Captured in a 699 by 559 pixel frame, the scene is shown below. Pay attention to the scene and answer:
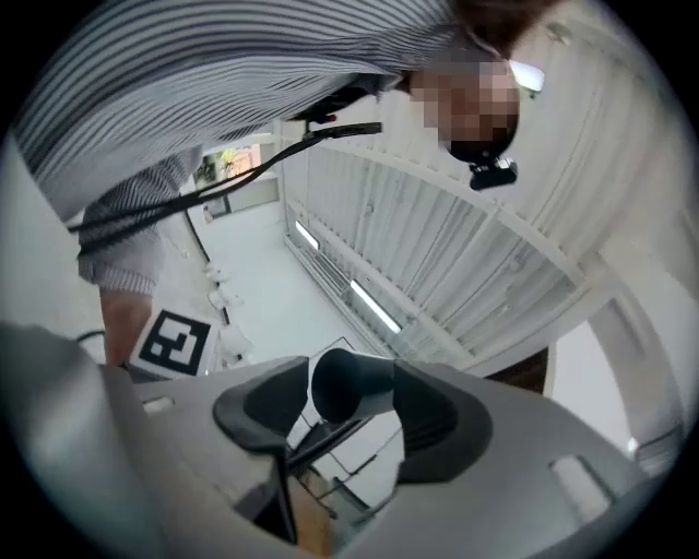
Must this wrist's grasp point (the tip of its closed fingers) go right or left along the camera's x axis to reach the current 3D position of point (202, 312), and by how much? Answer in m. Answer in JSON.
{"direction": "left", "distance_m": 2.850}

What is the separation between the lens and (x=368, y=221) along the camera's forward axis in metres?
2.58

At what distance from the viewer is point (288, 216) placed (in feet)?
15.98

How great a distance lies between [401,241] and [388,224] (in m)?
0.32

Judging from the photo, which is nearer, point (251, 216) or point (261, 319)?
point (261, 319)

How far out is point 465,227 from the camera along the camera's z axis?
1.48 metres

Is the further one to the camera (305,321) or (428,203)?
(305,321)

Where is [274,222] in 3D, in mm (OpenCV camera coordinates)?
(-2402, -1793, 4766)

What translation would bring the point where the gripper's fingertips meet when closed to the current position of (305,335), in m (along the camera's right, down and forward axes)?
(-1.009, 1.208, 3.377)

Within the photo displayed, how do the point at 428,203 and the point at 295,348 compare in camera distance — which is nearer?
the point at 428,203

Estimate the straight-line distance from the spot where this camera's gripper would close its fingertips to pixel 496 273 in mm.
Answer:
1930

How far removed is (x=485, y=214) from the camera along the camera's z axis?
1.27m

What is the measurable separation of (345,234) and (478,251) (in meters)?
2.35

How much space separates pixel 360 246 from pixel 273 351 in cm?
283.3

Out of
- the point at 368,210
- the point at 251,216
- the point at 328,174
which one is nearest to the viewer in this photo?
the point at 368,210

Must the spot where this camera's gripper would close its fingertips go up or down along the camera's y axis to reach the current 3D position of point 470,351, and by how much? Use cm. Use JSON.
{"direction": "down", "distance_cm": 97.0}

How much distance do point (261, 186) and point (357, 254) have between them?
139.01 inches

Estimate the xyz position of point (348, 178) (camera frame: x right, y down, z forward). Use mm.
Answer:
(-34, -1676, 2493)

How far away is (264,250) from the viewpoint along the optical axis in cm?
503.8

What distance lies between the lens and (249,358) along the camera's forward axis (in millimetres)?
2496

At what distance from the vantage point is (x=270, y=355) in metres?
3.11

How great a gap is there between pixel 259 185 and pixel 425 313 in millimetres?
5098

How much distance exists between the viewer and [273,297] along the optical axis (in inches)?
157.55

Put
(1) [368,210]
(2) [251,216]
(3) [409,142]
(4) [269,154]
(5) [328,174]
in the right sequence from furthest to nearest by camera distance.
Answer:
(2) [251,216] → (4) [269,154] → (5) [328,174] → (1) [368,210] → (3) [409,142]

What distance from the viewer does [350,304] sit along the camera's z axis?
4150 mm

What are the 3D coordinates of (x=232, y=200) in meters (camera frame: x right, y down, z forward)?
(-3.245, -2.152, 3.674)

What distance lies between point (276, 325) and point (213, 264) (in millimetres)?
2655
